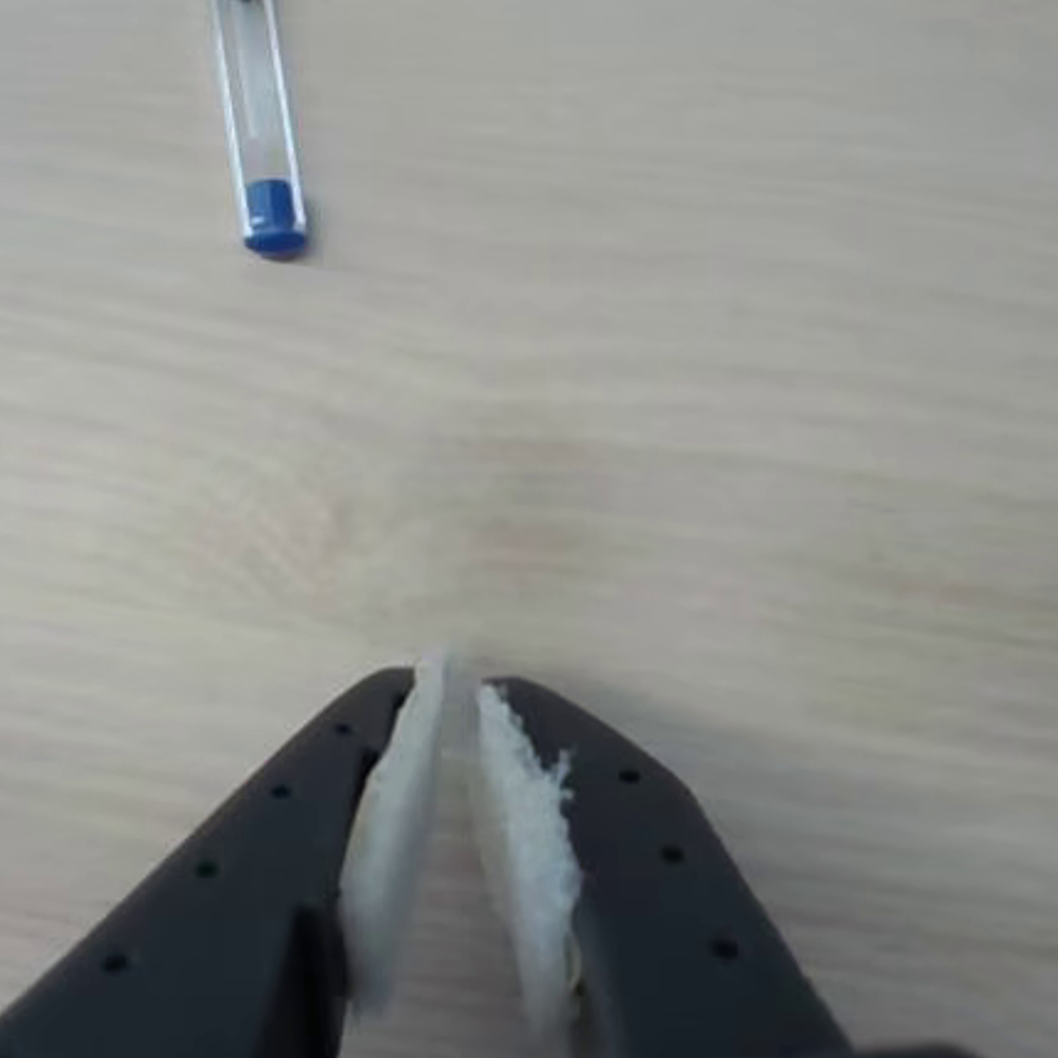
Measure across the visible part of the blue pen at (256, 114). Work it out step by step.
Actual span ≈ 1.1 cm
Endpoints: (226, 119), (292, 109)
Span in pixels = √((292 - 226)² + (119 - 109)²) = 67 px
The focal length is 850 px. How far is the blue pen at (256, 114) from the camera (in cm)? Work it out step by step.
Depth = focal length · actual span / span in pixels = 850 · 1.1 / 67 = 14.0 cm
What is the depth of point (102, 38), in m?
0.145
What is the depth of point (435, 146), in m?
0.139
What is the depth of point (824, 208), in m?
0.135
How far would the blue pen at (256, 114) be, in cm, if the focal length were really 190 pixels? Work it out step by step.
Depth = focal length · actual span / span in pixels = 190 · 1.1 / 67 = 3.1 cm
